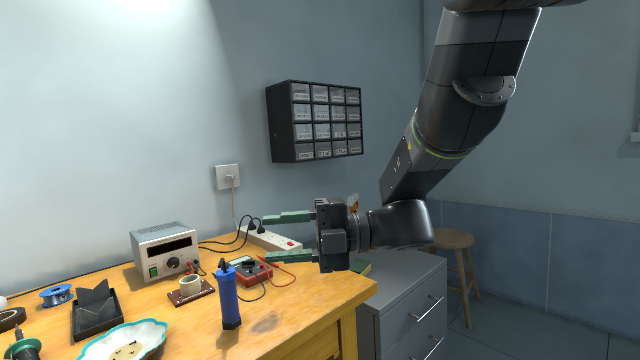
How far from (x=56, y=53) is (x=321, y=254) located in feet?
2.753

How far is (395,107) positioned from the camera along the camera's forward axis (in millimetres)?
1710

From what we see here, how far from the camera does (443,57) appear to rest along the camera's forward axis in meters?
0.232

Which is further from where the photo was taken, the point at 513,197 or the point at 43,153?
the point at 513,197

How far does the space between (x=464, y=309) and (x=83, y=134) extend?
181.0 cm

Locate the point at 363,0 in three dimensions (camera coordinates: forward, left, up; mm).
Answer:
(1452, -229, 945)

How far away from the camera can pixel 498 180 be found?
1.669m

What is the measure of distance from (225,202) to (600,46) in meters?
1.815

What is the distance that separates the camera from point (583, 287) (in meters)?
1.445

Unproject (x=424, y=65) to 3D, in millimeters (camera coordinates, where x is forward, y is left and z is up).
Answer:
(1900, -720, 789)

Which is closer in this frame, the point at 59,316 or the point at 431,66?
the point at 431,66

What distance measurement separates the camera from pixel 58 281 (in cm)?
68.6

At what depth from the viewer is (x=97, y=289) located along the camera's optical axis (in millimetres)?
581

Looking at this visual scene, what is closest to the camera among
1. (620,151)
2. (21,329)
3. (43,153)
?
(21,329)

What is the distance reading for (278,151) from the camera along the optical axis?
1087 mm

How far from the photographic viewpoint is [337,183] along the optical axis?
1.406 meters

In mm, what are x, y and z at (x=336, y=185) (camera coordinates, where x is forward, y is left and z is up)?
(1402, -84, -28)

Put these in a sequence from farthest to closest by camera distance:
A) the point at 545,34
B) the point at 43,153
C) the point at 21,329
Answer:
the point at 545,34
the point at 43,153
the point at 21,329

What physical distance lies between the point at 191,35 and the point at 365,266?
3.128ft

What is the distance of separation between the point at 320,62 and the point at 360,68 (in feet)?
0.950

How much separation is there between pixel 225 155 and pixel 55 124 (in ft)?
1.476

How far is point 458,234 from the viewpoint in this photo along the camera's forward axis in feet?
5.408

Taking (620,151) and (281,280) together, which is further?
(620,151)
